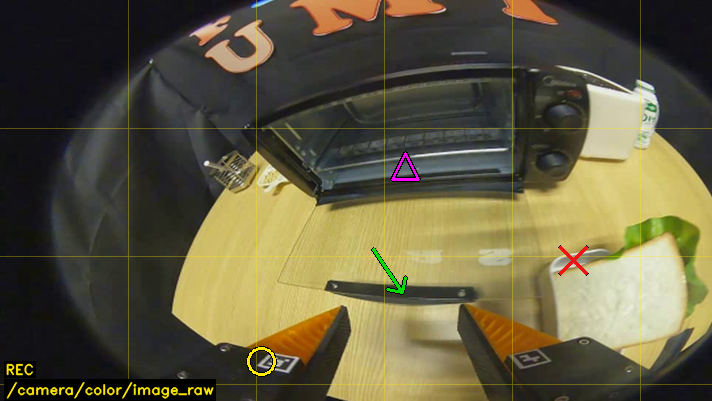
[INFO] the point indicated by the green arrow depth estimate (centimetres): 24
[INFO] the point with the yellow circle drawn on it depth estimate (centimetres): 7
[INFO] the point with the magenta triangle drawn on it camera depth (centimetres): 34
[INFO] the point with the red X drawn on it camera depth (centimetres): 15
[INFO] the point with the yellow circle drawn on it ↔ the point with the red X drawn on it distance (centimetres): 26
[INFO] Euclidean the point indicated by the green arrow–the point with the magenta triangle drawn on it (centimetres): 20
